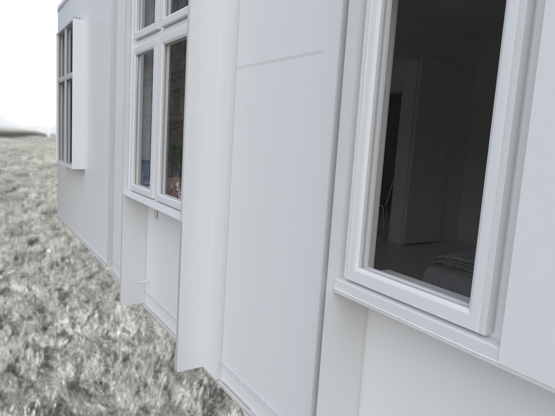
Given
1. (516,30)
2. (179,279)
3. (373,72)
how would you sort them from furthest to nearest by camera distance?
(179,279), (373,72), (516,30)

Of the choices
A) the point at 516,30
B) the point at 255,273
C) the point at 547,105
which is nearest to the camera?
the point at 547,105

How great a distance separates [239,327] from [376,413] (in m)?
0.90

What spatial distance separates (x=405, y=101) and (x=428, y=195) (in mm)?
1246

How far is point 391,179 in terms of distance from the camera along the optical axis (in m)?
10.2

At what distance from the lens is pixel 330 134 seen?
167cm

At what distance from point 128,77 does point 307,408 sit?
7.80ft

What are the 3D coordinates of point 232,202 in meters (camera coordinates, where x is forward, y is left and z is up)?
(2.30, 0.22, 0.02)

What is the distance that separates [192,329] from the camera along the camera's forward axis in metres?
2.49

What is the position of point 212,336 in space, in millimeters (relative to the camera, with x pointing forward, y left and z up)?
(2458, 334, -664)

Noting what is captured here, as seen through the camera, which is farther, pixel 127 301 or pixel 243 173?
pixel 127 301

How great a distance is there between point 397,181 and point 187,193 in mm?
4324

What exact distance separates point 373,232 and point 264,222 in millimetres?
659

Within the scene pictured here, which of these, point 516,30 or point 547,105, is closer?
point 547,105

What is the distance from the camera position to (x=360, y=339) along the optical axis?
5.04 ft

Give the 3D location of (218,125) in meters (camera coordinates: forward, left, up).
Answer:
(2.35, 0.29, 0.39)

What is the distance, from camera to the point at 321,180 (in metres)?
1.72

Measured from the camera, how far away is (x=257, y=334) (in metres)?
2.13

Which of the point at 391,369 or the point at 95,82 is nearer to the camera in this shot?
the point at 391,369

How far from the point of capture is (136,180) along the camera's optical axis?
3.21 m

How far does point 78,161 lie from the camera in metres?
5.07

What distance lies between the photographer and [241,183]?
2.22 meters

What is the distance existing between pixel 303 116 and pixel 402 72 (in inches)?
254
